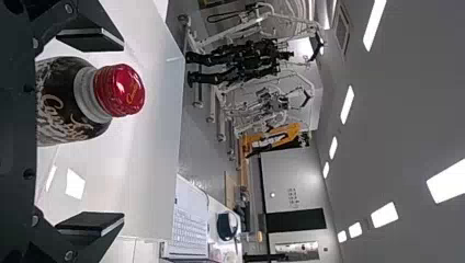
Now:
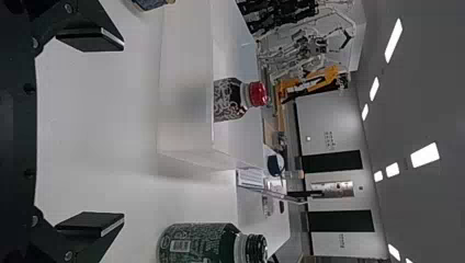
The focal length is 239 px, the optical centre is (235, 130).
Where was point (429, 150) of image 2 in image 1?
[388, 210]
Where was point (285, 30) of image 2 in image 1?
[250, 86]
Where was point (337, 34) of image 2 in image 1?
[297, 93]
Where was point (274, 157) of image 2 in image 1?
[226, 215]
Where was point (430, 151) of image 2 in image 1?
[389, 211]
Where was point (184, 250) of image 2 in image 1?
out of view
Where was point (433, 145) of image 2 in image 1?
[391, 204]
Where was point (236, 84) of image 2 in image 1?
[73, 67]
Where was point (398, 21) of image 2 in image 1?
[350, 87]
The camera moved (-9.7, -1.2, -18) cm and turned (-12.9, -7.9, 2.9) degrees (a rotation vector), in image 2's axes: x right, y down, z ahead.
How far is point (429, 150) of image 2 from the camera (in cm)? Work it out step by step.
Match in image 1: (388, 210)
Lens distortion: small
Without the rotation = (388, 210) rotated by (12.9, 7.9, -2.9) degrees = (433, 150)
Disparity in x = 433 - 429 = 4 px, too small to triangulate
Estimated depth: about 365.9 cm
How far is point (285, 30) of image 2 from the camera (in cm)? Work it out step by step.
Match in image 1: (250, 86)
Lens distortion: small
Without the rotation = (250, 86) rotated by (12.9, 7.9, -2.9) degrees = (282, 24)
Disparity in y = 24 - 30 = -6 px, too small to triangulate
Estimated depth: about 417.5 cm
